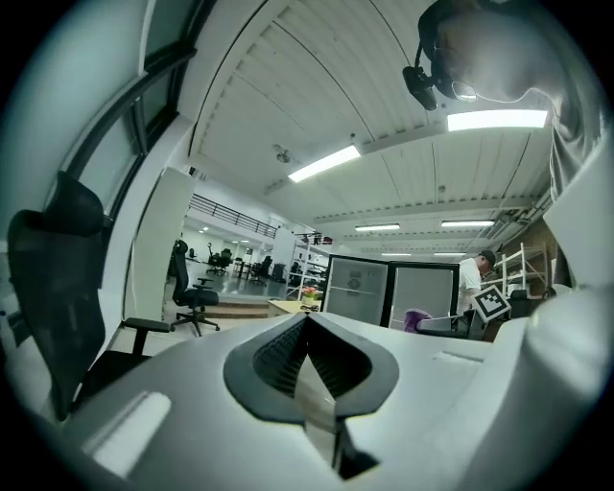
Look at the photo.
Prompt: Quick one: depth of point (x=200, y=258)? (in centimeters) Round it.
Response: 410 cm.

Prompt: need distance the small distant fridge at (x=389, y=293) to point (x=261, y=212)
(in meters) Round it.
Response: 4.64 m.

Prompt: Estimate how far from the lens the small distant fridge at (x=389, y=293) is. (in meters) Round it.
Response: 0.77 m.

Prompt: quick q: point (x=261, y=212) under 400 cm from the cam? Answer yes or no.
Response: No.

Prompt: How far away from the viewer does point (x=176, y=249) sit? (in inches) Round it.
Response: 54 in.

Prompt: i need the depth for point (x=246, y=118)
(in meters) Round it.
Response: 1.52 m.

